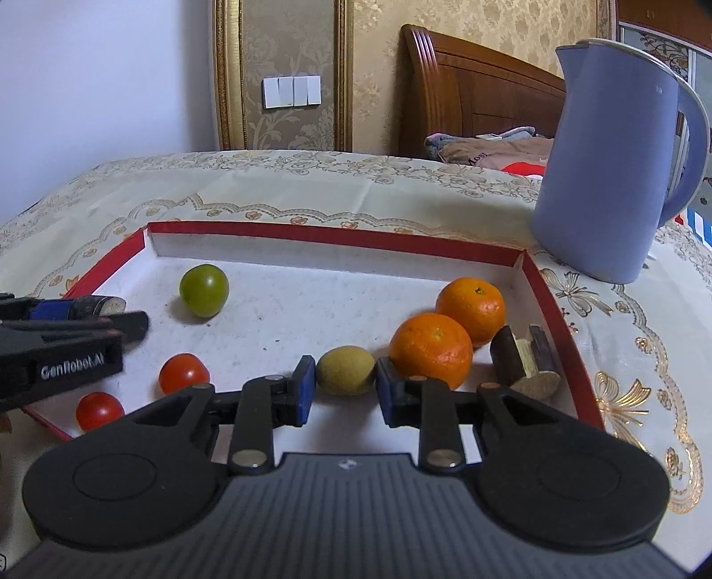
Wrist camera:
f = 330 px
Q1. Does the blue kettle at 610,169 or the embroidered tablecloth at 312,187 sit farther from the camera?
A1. The embroidered tablecloth

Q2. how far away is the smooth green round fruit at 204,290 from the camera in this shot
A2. ~19.5 centimeters

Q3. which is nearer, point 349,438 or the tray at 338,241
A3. Point 349,438

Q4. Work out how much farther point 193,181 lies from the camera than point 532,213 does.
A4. ~7.4 centimeters

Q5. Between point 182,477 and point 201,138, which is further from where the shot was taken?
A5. Point 201,138

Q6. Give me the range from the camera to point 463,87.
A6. ~103.5 centimeters

